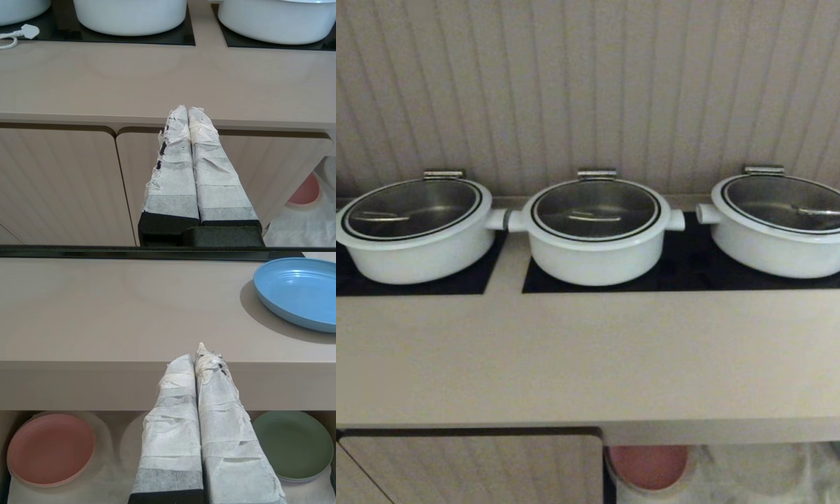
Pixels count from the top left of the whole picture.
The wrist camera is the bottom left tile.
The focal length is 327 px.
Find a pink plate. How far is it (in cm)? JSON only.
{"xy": [51, 449], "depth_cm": 75.4}
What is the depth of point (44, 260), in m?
0.543
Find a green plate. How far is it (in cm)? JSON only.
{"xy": [293, 443], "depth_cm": 76.8}
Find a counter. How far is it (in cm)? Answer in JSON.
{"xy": [44, 323], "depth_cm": 42.1}
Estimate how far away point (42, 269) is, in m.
0.520
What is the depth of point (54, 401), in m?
0.421
